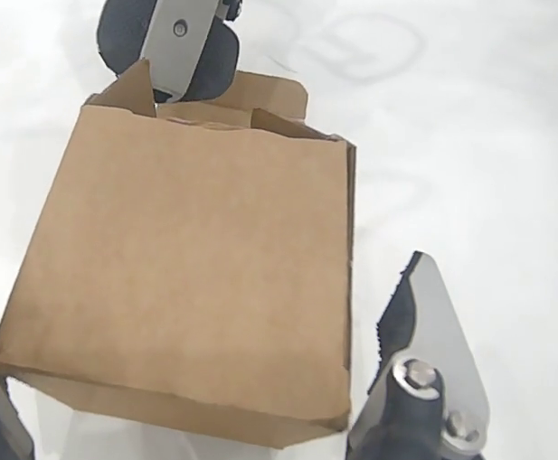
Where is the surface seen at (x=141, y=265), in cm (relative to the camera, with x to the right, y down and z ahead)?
(-3.2, 0.8, 9.8)

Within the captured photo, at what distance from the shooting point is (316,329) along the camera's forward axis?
0.324 feet

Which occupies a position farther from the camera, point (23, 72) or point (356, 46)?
point (356, 46)

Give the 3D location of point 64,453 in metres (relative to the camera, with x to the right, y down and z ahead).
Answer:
(-0.077, 0.082, 0.143)

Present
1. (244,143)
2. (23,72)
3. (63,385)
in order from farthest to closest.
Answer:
(23,72), (244,143), (63,385)

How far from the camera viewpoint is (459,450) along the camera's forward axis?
8.6 cm

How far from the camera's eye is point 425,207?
0.23 m

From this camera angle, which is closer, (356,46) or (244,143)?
(244,143)

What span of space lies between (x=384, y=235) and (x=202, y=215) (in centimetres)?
12.8

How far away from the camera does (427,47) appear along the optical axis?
29.0 cm

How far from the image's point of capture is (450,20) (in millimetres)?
307

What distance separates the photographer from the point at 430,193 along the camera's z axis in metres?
0.23

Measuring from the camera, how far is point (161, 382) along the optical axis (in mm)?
86

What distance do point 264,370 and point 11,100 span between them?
0.22 m

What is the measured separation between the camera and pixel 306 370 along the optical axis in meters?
0.09

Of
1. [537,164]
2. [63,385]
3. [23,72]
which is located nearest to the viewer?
[63,385]

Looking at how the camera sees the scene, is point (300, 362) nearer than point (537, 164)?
Yes

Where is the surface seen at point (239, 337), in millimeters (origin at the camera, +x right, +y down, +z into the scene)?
(-8, 23, 93)

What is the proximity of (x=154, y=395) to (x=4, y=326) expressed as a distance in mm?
37

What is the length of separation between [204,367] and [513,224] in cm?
19.4

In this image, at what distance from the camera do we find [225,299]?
9.7 cm
